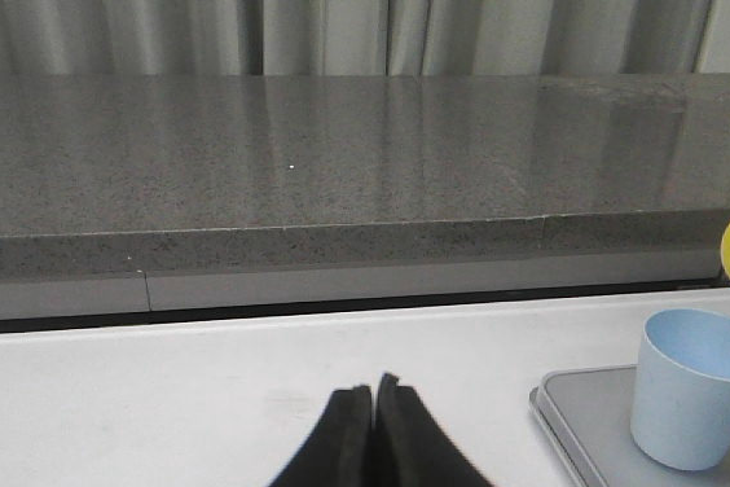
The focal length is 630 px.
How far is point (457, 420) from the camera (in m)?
0.495
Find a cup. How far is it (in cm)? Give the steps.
Location: (703, 402)
Endpoints: (649, 455), (728, 318)
Size in the image = sqrt((728 - 649)^2 + (455 - 318)^2) = 158 px
Actual size: about 9.9 cm
Distance = focal length * actual size / size in the image = 630 * 9.9 / 158 = 39.5 cm
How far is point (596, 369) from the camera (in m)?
0.494
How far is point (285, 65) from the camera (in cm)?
111.0
